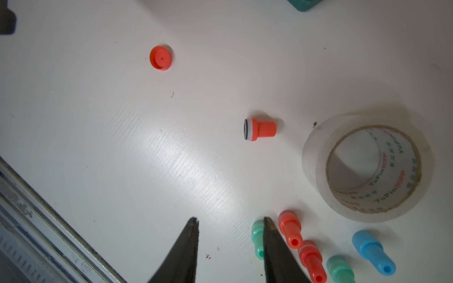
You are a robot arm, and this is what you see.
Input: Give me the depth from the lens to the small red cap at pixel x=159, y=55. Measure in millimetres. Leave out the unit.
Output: 200
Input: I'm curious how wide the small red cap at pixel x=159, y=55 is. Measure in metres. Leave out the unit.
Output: 0.030
